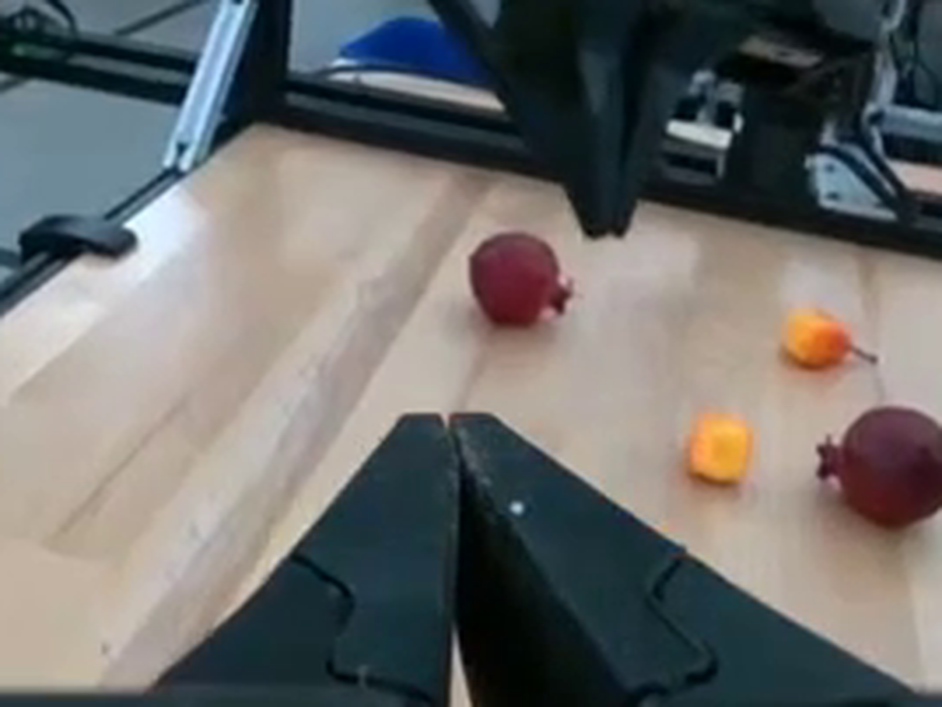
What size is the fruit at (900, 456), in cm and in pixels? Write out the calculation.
Actual size ≈ 5.0 cm
Edge pixels: (850, 507), (937, 420)
Size in pixels = √((937 - 850)² + (507 - 420)²) = 123 px
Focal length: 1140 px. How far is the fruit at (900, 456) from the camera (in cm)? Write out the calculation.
Depth = focal length × actual size / size in pixels = 1140 × 5.0 / 123 = 46.3 cm
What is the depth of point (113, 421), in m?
0.494
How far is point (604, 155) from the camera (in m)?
0.352
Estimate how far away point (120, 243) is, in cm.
63.6
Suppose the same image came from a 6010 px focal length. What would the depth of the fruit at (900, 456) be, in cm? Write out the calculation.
Depth = focal length × actual size / size in pixels = 6010 × 5.0 / 123 = 244.3 cm
